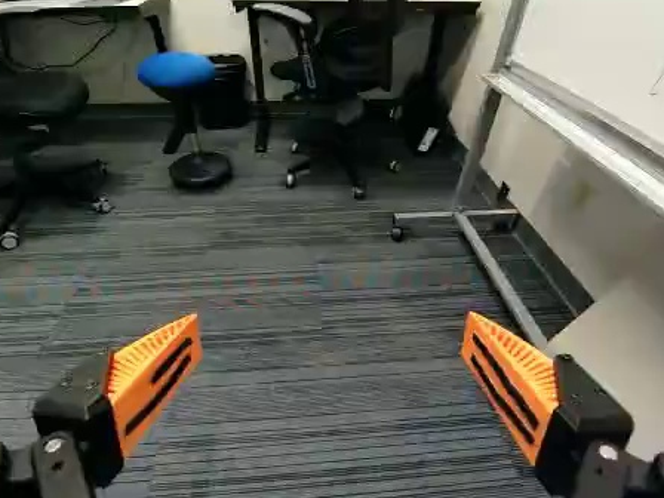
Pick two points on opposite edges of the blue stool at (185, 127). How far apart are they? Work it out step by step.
Real size: about 59.9 cm
Endpoints: (173, 52), (196, 188)
Apparent size = sqrt((196 - 173)^2 + (188 - 52)^2) = 138 px
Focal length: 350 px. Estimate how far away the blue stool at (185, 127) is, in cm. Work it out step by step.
Depth = focal length * real size / apparent size = 350 * 59.9 / 138 = 151.9 cm
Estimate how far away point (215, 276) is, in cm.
136.6
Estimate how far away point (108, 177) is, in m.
1.91
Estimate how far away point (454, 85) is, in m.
2.12
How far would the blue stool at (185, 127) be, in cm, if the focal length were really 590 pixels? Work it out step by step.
Depth = focal length * real size / apparent size = 590 * 59.9 / 138 = 256.1 cm
